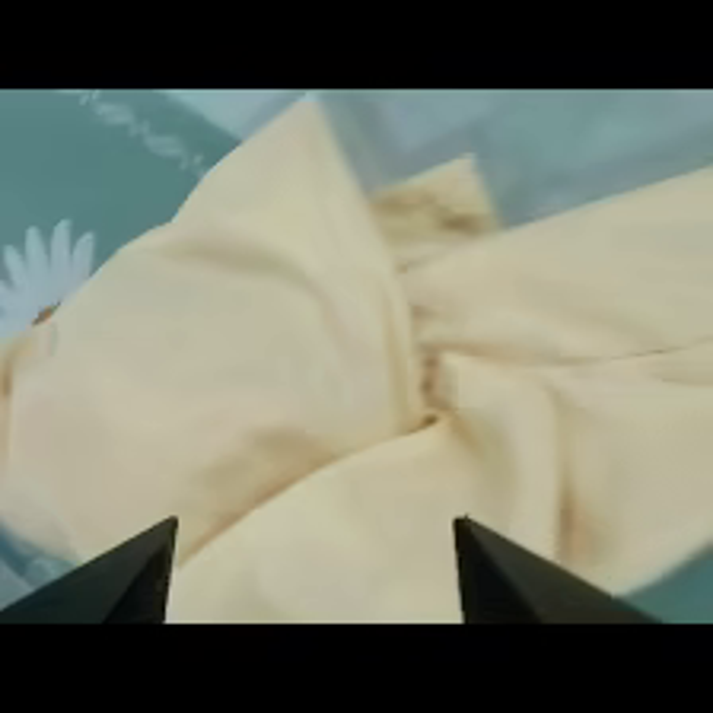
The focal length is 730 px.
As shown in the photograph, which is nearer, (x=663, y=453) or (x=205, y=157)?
(x=663, y=453)

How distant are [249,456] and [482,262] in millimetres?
144

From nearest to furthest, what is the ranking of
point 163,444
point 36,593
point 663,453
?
point 36,593 → point 663,453 → point 163,444

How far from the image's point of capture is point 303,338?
0.34m

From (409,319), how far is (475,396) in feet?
0.14

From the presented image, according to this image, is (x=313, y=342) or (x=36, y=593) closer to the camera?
(x=36, y=593)

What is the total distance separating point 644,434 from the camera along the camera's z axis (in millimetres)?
274

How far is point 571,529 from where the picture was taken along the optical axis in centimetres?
29.2

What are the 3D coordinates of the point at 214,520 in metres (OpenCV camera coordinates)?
(-0.048, 0.064, 0.372)

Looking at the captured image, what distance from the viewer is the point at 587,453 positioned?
286 millimetres

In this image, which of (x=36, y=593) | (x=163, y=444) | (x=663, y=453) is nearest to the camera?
(x=36, y=593)

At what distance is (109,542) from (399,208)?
236 millimetres

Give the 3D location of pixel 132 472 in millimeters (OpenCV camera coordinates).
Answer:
(-94, 41, 387)

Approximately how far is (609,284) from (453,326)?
0.06 metres

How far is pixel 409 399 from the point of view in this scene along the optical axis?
31.9 centimetres

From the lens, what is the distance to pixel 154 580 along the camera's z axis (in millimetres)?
173

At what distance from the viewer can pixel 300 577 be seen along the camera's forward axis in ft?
1.12

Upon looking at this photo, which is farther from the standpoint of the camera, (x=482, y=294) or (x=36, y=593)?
(x=482, y=294)

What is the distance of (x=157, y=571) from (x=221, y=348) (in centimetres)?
19.5

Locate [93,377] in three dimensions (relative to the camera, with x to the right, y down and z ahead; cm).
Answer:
(-11.6, -1.0, 39.2)

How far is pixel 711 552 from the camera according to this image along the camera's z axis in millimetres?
271

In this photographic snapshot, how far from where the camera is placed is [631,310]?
27.3cm

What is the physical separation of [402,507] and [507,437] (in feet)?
0.19
